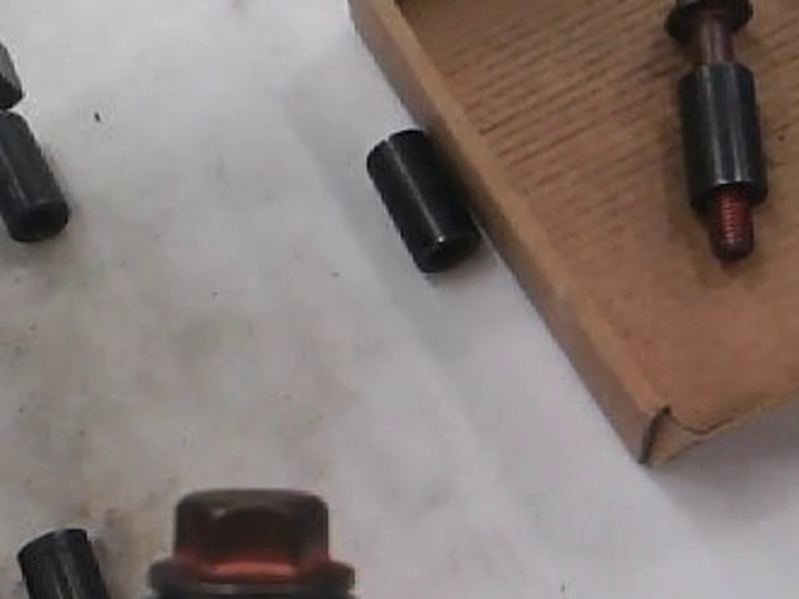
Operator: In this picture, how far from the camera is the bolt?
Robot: Roughly 11.1 centimeters.
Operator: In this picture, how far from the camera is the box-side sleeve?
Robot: Roughly 29.9 centimeters.
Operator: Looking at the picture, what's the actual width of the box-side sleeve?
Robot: I'd put it at 1.8 centimeters.
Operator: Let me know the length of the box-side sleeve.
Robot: Best guess, 3.8 centimeters.
